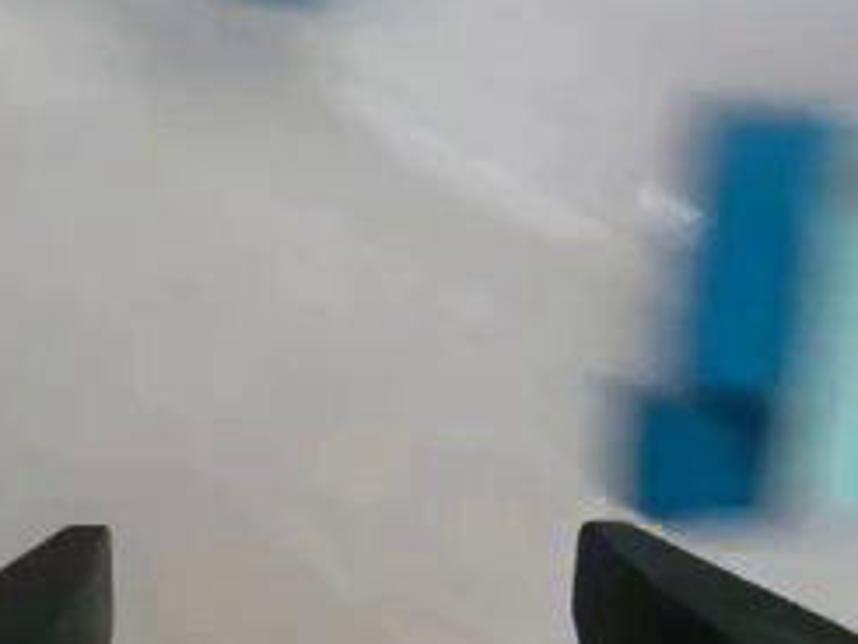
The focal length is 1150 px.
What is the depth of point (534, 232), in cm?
29.0
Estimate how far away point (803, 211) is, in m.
0.253
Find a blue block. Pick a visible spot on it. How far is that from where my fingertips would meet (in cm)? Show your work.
Where the fingertips would meet: pixel (374, 588), depth ~ 10.9 cm
Blue block: pixel (772, 148), depth ~ 25.6 cm
Ahead = object depth - fingertip depth = 25.6 - 10.9 = 14.7 cm
Right of the fingertips ~ 10.4 cm
Down from the fingertips ~ -7.4 cm
Straight-line distance = sqrt(ahead**2 + right**2 + down**2) = sqrt(14.7**2 + 10.4**2 + (-7.4)**2) = 19.5 cm
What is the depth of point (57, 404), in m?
0.380
